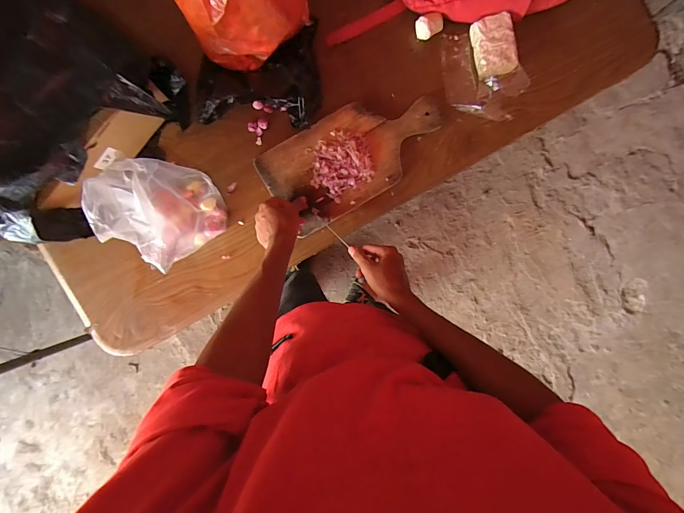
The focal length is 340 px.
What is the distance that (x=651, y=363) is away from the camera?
1.399 metres

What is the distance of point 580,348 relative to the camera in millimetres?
1399

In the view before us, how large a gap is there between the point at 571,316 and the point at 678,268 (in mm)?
508

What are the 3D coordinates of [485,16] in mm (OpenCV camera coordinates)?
(261, -437, 615)

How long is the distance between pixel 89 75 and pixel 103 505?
1.865 feet

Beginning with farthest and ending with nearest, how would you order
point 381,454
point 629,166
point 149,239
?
point 629,166, point 149,239, point 381,454

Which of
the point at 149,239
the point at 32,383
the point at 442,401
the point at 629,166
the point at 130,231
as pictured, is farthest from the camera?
the point at 629,166

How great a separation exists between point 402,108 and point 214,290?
48.2 cm

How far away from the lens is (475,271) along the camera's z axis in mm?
1388

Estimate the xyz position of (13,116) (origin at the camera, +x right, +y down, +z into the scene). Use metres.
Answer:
(-0.506, -0.215, 0.521)

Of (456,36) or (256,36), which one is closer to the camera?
(256,36)

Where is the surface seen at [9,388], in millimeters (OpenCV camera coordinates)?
(-1283, 509, 1307)

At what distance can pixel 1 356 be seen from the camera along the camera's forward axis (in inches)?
49.09

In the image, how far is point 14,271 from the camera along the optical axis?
1289 millimetres

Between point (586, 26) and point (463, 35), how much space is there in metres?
0.238

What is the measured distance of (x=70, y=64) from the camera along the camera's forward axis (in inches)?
19.74

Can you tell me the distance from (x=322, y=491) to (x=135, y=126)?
629 millimetres

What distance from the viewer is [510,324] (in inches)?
54.51

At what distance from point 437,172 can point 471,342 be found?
355 millimetres

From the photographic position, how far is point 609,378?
1.402 meters

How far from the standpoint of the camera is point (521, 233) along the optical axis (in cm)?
137.2

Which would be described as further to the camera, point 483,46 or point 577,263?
point 577,263

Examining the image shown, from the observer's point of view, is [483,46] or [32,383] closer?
[483,46]
